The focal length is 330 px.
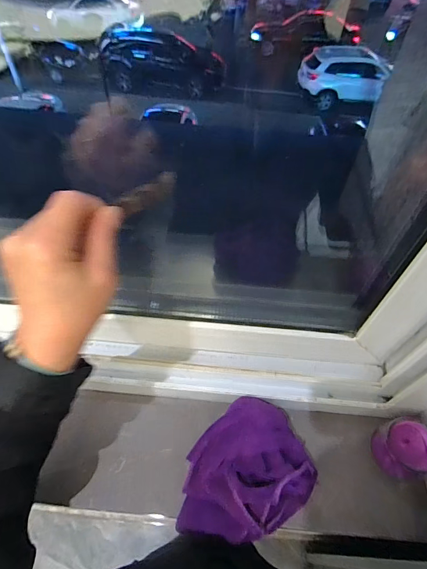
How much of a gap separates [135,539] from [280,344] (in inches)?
45.82

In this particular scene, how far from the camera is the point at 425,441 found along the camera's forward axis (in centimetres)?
33.0

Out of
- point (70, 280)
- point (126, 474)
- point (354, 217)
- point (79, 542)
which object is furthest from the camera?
point (79, 542)

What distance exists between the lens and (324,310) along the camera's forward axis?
42.8 cm

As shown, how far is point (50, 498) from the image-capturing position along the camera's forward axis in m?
0.326

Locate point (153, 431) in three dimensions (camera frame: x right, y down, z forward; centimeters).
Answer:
(-7.3, 17.7, 37.7)

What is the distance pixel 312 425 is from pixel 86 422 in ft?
0.905

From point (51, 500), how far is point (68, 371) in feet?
0.637

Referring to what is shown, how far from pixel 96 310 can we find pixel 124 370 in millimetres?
209

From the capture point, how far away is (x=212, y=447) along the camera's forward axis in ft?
1.082

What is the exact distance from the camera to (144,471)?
0.351 meters

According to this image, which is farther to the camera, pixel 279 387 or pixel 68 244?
pixel 279 387

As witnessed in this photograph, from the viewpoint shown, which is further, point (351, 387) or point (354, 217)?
point (354, 217)

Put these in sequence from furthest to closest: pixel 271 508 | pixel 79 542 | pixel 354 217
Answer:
pixel 79 542
pixel 354 217
pixel 271 508

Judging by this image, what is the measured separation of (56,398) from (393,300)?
1.033 feet

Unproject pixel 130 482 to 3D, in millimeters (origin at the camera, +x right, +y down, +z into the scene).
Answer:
(-93, 222, 345)

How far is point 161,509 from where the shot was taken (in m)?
0.328

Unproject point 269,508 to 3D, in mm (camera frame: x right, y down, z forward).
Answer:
(57, 228, 309)

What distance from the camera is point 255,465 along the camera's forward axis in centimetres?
31.8

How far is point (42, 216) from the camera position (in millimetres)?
217

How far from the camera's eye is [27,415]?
8.90 inches

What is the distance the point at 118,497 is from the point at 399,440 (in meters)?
0.315

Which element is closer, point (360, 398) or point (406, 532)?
point (406, 532)
